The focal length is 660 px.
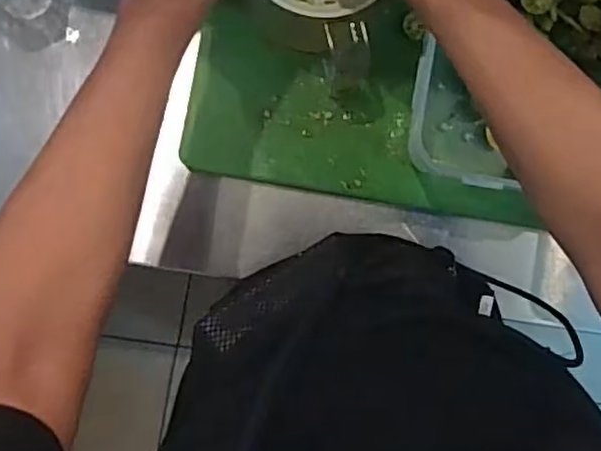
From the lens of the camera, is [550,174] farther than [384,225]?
No

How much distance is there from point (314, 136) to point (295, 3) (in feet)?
0.434

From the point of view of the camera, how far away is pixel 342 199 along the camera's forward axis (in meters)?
0.627

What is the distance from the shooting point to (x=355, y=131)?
0.616 meters

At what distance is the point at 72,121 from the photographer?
419 millimetres

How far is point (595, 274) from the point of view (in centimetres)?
35.6

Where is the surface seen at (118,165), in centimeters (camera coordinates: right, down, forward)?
(-10.7, -3.7, 41.7)

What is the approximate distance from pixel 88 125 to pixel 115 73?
0.128 feet

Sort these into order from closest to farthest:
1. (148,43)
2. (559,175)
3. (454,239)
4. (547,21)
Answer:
(559,175)
(148,43)
(547,21)
(454,239)

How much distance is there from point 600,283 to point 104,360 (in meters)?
1.134

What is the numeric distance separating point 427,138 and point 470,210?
0.081 metres

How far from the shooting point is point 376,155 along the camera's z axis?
61.7cm

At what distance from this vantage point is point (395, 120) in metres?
0.613

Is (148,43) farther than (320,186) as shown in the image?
No

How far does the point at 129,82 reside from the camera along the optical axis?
0.426 metres

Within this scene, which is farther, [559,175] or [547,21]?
[547,21]

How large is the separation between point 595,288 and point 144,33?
31.8cm

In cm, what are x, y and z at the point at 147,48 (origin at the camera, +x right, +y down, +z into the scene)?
(-9.4, -11.3, 43.1)

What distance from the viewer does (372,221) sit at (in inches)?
24.97

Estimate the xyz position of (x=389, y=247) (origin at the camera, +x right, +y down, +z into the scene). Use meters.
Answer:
(0.067, 0.016, 0.472)

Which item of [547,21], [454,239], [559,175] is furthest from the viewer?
[454,239]

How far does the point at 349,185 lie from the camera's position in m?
0.619

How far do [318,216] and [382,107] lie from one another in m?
0.120
